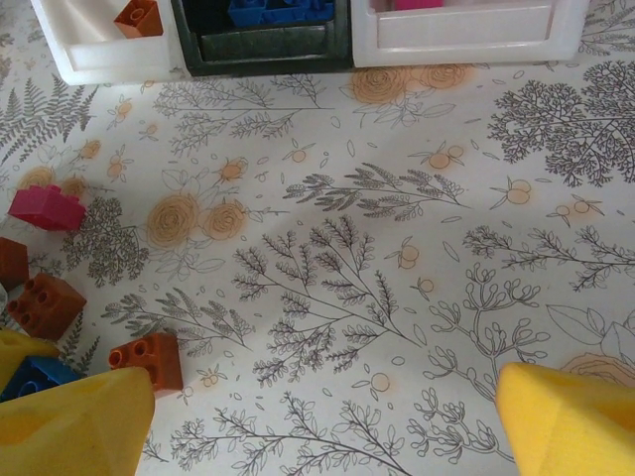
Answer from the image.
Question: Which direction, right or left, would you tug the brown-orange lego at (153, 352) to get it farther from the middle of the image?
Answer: Left

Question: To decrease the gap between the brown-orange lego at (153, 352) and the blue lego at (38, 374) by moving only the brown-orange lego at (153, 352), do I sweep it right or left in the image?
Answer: Left

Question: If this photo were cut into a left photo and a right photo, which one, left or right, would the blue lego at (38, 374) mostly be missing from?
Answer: Right

